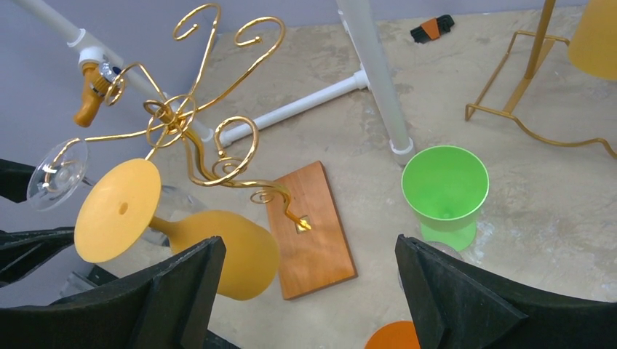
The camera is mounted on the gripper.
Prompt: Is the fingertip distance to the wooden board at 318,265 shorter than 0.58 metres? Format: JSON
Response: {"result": true}

